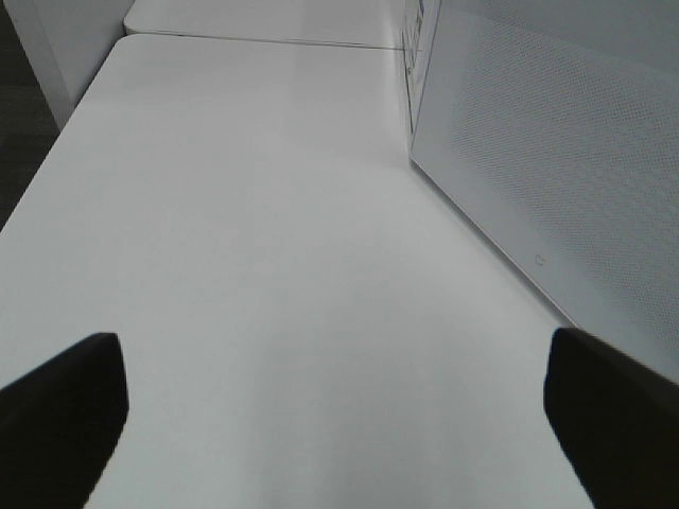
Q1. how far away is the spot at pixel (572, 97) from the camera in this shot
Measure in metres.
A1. Approx. 0.329 m.

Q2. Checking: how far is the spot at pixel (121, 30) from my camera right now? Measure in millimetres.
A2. Approx. 698 mm.

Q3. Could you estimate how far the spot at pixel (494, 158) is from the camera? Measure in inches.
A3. Approx. 16.3 in.

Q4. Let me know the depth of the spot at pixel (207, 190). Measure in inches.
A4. Approx. 19.4 in.

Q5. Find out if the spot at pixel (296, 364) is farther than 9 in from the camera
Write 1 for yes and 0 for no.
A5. 1

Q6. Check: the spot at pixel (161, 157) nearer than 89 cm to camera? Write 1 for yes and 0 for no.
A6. 1

